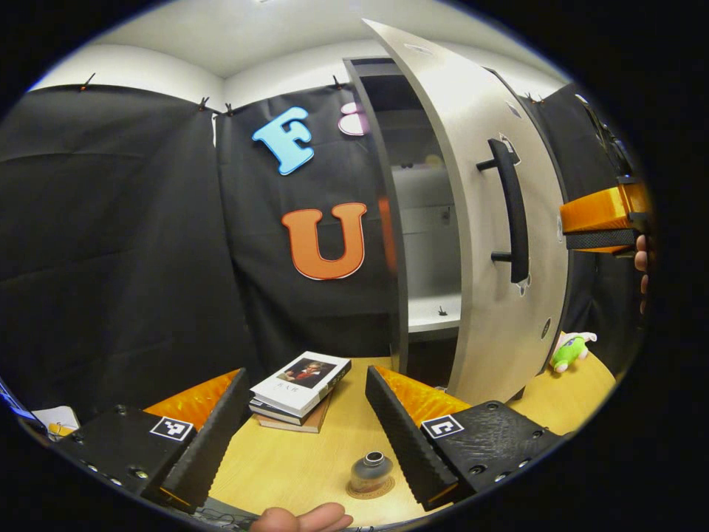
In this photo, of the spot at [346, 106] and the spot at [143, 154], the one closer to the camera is the spot at [143, 154].
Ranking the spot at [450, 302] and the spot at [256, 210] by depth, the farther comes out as the spot at [256, 210].
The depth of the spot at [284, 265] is 854 mm.
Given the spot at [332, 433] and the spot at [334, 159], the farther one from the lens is the spot at [334, 159].
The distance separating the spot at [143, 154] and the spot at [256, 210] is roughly 521 mm.
